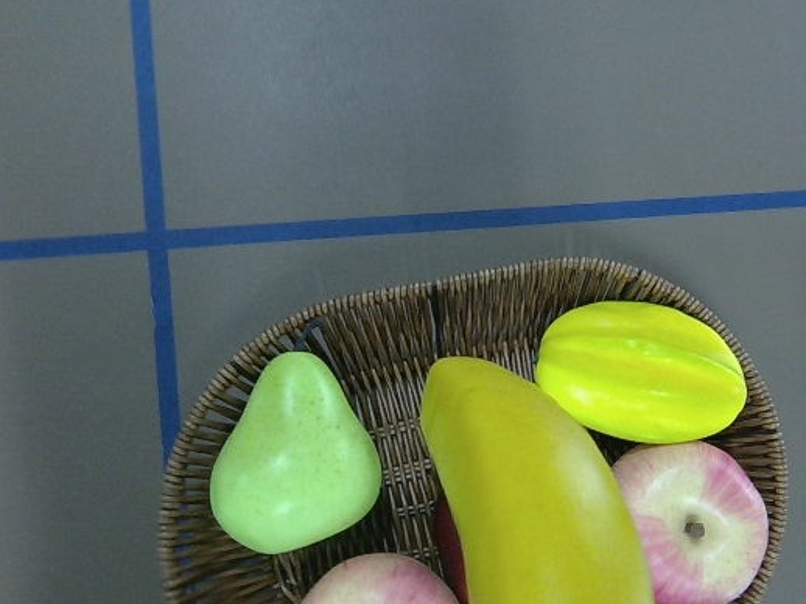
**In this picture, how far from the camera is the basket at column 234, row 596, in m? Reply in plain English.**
From the lens, the basket at column 234, row 596 is about 0.348 m away.

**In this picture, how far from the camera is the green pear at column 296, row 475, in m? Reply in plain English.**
From the lens, the green pear at column 296, row 475 is about 0.314 m away.

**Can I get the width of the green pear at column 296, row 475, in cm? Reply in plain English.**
To grasp the green pear at column 296, row 475, the gripper must open about 7.4 cm.

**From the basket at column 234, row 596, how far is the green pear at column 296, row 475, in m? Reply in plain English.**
The straight-line distance between the basket at column 234, row 596 and the green pear at column 296, row 475 is 0.083 m.

